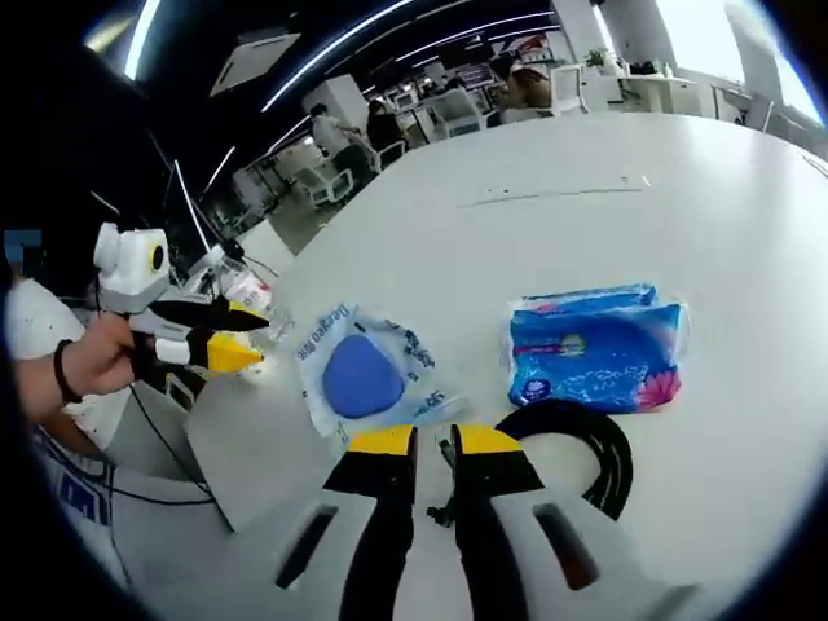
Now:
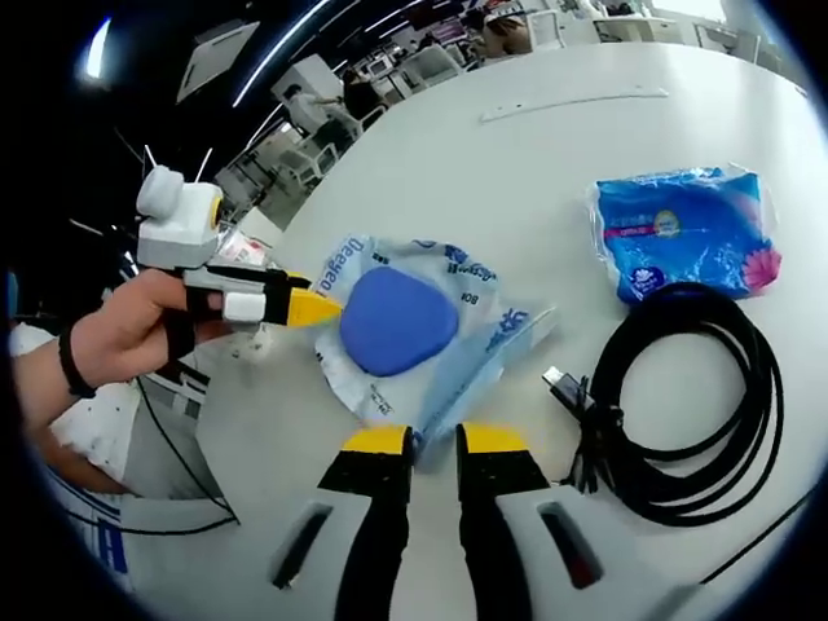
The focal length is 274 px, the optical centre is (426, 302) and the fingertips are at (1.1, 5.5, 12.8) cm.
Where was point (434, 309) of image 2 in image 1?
[388, 378]
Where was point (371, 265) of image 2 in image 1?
[352, 332]
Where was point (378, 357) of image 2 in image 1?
[346, 403]
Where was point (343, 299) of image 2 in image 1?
[327, 354]
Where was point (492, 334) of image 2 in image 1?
[420, 406]
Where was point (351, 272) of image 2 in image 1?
[336, 333]
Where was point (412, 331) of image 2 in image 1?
[371, 390]
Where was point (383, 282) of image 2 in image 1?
[358, 348]
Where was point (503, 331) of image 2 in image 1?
[428, 406]
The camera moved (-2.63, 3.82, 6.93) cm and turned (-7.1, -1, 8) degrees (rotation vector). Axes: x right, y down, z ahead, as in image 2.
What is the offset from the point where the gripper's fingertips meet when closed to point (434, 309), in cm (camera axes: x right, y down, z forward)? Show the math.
In image 1: (388, 378)
Lens distortion: too large to triangulate
Estimated depth ~ 16.8 cm
Right of the camera = (x - centre x) * depth / focal length = (434 - 426) * 16.8 / 274 = 0.5 cm
Down from the camera = (y - centre y) * depth / focal length = (309 - 302) * 16.8 / 274 = 0.4 cm
Offset = (right, down, depth) - fingertips = (0.5, 0.4, 16.8) - (1.1, 5.5, 12.8) = (-0.6, -5.1, 4.0) cm
Between the fingers? no
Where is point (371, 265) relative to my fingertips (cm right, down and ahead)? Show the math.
In image 1: (352, 332)
Lens distortion: small
Without the rotation = (352, 332) rotated by (7.1, 1, -8) degrees = (360, 308)
Parallax in y = 308 - 265 = 43 px
Pixels from centre = 308 - 302 = 6 px
Depth = (focal length * move down - pixels from centre * move ahead) / parallax = (274 * 3.82 - 6 * 6.93) / 43 = (1046.68 - 41.58) / 43 = 1005.1 / 43 = 23.4 cm
Right of the camera = (x - centre x) * depth / focal length = (371 - 426) * 23.4 / 274 = -4.7 cm
Down from the camera = (y - centre y) * depth / focal length = (265 - 302) * 23.4 / 274 = -3.2 cm
Offset = (right, down, depth) - fingertips = (-4.7, -3.2, 23.4) - (1.1, 5.5, 12.8) = (-5.8, -8.7, 10.6) cm
Between the fingers? no
